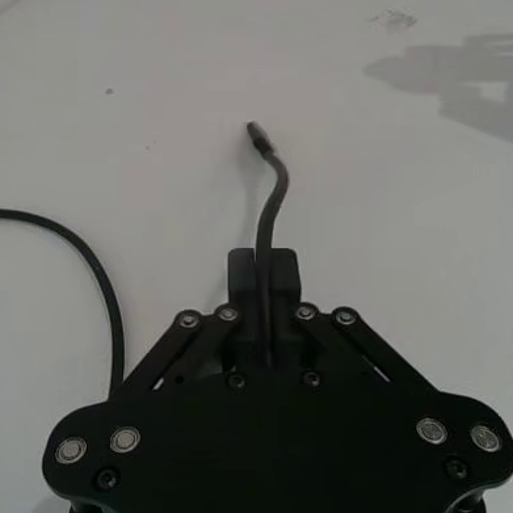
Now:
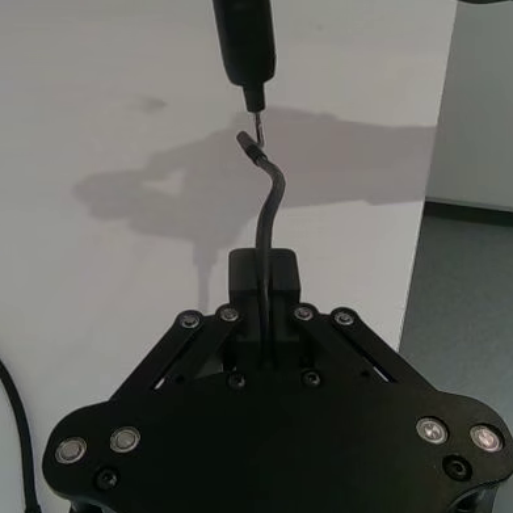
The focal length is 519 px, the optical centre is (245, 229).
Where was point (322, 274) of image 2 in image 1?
out of view
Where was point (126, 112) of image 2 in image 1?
[365, 24]
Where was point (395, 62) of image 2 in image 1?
out of view
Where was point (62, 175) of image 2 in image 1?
[281, 82]
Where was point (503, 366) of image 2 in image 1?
out of view
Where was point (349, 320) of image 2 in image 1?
on the gripper
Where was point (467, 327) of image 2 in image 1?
out of view
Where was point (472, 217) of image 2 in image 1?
out of view
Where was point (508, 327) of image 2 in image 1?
out of view
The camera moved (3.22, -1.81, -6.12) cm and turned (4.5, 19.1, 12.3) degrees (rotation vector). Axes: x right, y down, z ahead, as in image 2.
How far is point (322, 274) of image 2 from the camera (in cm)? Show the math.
In image 1: out of view, so can't triangulate
Depth ≈ 31.7 cm
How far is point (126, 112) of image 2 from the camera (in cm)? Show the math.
In image 1: (365, 24)
Lens distortion: small
Corrected for the turn = (365, 24) rotated by (-4.5, -19.1, -12.3) degrees = (150, 69)
Parallax in y = 69 - 112 = -43 px
Pixels from centre = 69 - 229 = -160 px
Depth = (focal length * move down - pixels from centre * move ahead) / parallax = (519 * (-1.81) - (-160) * (-6.12)) / (-43) = (-939.39 - 979.2) / (-43) = -1918.59 / (-43) = 44.6 cm
